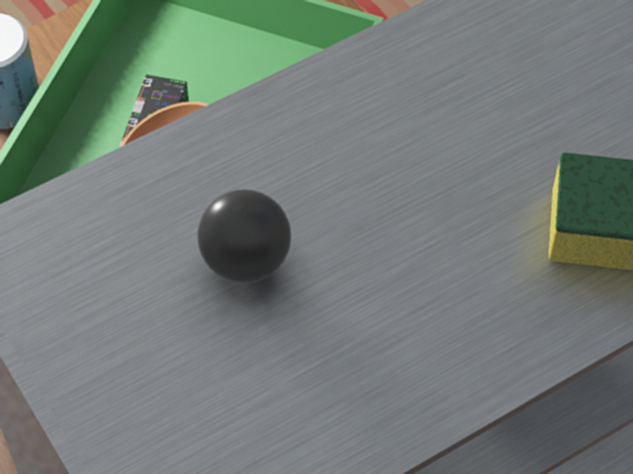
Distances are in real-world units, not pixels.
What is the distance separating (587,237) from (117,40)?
3.061ft

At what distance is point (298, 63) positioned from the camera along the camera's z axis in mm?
1071

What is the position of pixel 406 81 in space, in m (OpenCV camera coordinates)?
(0.060, -0.104, 1.063)

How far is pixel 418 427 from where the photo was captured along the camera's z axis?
92.3 centimetres

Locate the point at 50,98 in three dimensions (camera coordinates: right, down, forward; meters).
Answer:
(-0.278, -0.146, 1.669)

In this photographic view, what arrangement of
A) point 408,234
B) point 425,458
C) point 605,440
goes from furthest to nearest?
1. point 605,440
2. point 408,234
3. point 425,458

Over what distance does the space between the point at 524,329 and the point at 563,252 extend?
0.055 m

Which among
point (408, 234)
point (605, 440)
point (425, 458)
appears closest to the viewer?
point (425, 458)

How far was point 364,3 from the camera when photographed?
2651 millimetres

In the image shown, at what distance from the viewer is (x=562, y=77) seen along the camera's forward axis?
106.5cm

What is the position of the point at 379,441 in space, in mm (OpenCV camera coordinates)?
(36, 118, 918)

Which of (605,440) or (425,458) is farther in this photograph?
(605,440)

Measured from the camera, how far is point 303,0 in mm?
1717

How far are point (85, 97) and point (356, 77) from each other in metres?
0.727

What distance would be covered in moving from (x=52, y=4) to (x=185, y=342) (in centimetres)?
179.1

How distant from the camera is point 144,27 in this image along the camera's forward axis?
1789mm

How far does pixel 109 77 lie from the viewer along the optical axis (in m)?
1.749

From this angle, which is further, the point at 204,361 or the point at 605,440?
the point at 605,440

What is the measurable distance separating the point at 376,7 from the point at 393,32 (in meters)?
1.580

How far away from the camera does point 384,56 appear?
1074mm

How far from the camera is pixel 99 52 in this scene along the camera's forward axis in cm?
176.1

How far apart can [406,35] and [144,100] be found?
2.128 feet
